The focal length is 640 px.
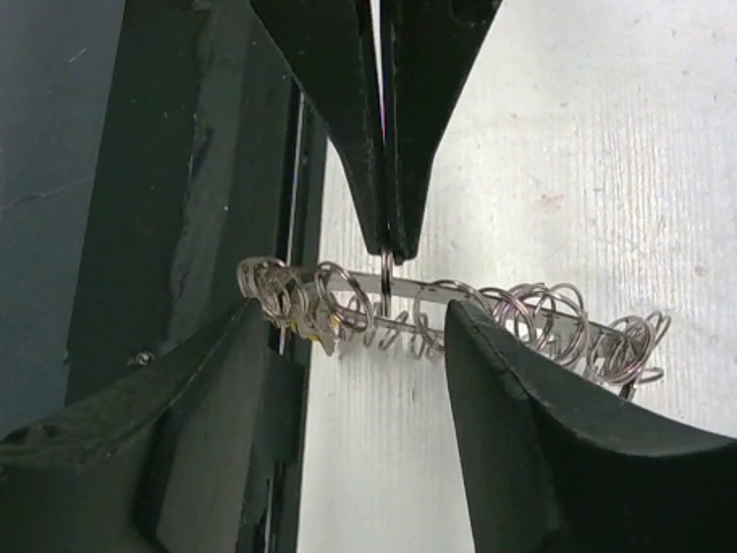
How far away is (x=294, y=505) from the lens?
331 mm

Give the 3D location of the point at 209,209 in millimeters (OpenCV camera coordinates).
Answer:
(-96, -41, 381)

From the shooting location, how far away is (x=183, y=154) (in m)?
0.394

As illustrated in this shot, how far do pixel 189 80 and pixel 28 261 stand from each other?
157mm

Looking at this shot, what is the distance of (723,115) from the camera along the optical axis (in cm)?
31.3

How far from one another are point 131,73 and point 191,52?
45 millimetres

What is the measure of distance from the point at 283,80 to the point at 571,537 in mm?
361

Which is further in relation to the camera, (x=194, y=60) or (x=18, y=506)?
(x=194, y=60)

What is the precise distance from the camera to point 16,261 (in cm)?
41.1

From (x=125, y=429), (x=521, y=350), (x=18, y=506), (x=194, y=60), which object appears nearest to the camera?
(x=18, y=506)

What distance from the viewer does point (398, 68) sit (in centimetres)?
10.6

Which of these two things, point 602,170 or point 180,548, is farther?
point 602,170

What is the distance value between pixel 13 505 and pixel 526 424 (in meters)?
0.056

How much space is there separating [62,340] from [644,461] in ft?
1.310

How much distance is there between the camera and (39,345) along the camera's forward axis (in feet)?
1.286

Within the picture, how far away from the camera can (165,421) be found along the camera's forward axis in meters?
0.081

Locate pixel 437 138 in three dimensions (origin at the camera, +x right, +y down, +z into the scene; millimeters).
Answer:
(13, -27, 123)

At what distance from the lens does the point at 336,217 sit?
0.360 meters

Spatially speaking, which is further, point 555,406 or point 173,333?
point 173,333

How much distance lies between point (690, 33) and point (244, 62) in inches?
10.19

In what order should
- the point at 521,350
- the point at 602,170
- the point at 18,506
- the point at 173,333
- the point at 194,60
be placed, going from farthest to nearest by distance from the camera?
the point at 194,60, the point at 173,333, the point at 602,170, the point at 521,350, the point at 18,506

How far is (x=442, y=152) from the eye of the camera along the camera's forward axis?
1.145 ft

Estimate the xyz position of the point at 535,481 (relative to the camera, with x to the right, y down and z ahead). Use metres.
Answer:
(0.019, 0.023, 0.075)
